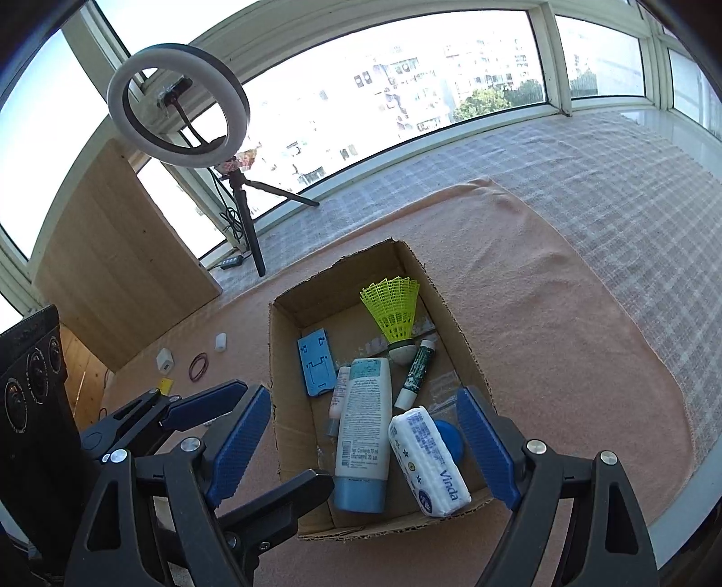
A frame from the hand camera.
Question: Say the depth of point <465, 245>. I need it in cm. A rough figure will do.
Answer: 33 centimeters

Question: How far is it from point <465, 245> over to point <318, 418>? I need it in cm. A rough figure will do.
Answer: 27 centimeters

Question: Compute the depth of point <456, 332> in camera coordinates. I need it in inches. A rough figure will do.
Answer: 8 inches

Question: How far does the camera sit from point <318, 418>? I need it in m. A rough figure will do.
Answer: 0.28 meters

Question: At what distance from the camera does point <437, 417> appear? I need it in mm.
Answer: 233 millimeters

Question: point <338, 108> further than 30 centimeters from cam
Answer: yes

